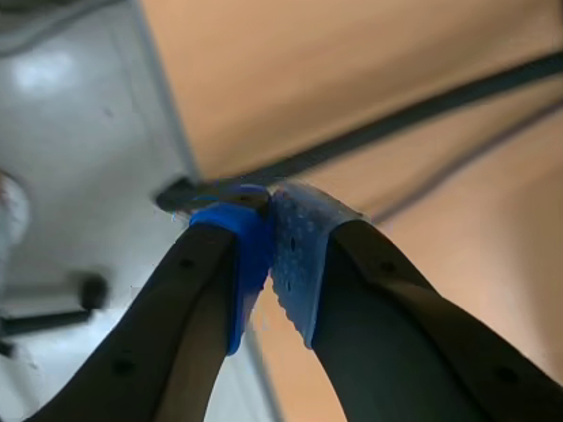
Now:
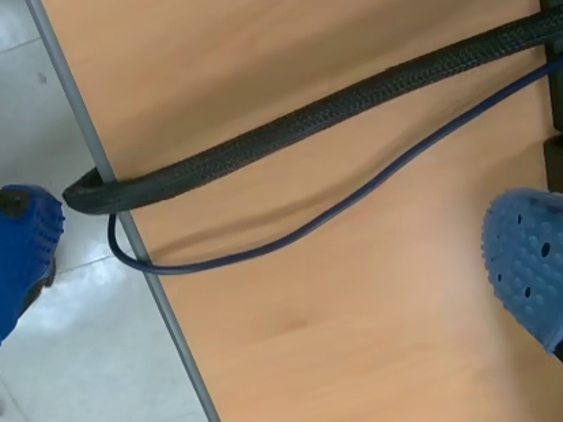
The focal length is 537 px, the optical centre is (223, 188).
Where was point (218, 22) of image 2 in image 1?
[294, 53]
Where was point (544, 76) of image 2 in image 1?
out of view
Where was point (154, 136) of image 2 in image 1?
[236, 146]
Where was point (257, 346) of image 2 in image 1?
hidden
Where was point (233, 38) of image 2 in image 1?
[306, 67]
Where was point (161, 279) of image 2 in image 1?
hidden
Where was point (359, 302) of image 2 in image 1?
hidden
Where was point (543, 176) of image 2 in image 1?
out of view
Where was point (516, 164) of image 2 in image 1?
[550, 179]
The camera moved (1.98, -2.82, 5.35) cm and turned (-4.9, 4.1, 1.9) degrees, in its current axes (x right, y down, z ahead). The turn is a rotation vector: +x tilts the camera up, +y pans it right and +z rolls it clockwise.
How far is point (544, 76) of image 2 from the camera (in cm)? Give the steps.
In image 1: out of view, so can't triangulate
Depth by eye: about 28.2 cm
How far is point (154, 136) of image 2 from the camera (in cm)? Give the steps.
In image 1: (236, 146)
Lens distortion: small
Corrected for the turn = (236, 146) rotated by (4.9, -4.1, -1.9) degrees = (195, 100)
Shift in x = 195 - 154 = 41 px
Pixels from centre = 195 - 223 = -28 px
Depth = (focal length * move right - pixels from centre * move ahead) / shift = (537 * 1.98 - (-28) * 5.35) / 41 = (1063.26 - (-149.8)) / 41 = 1213.06 / 41 = 29.6 cm
